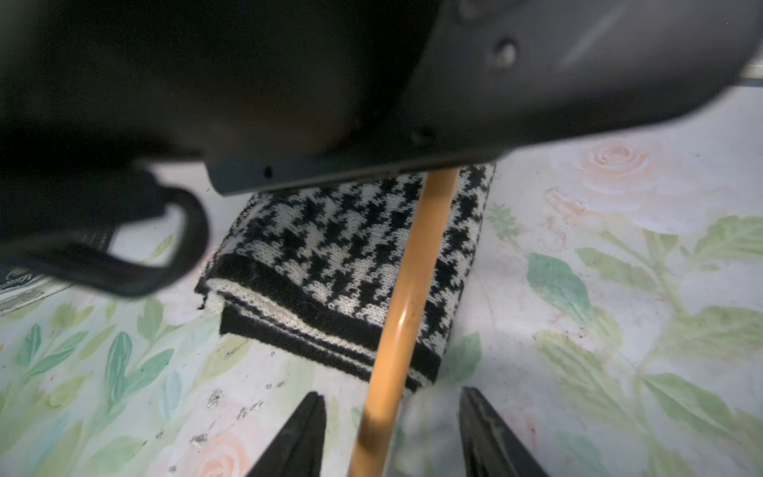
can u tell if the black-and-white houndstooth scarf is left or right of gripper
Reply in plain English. Left, as far as I can tell.
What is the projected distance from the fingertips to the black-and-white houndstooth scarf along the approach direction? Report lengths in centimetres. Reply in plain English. Close to 5.5 cm.
